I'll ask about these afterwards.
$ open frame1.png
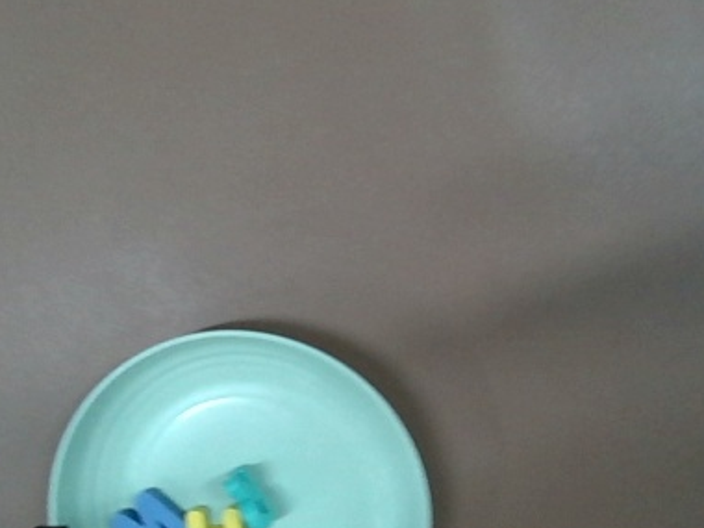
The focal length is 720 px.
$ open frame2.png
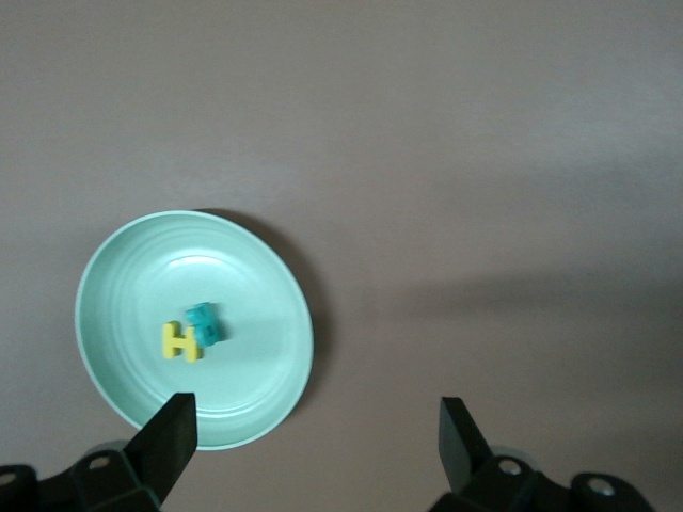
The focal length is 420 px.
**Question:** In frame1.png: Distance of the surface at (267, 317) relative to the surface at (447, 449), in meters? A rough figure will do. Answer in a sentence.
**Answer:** The 3D distance between the surface at (447, 449) and the surface at (267, 317) comes to 0.12 metres.

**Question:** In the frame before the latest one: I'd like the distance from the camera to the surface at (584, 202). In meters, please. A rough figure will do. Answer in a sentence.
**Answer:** The distance between the lens and the surface at (584, 202) is 0.38 metres.

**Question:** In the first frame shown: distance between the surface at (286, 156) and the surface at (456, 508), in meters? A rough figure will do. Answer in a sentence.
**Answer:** The vector from the surface at (286, 156) to the surface at (456, 508) has a length of 0.21 metres.

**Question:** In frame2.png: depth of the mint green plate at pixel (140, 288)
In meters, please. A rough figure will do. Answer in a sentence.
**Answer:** The camera sees the mint green plate at pixel (140, 288) at a depth of 0.35 metres.

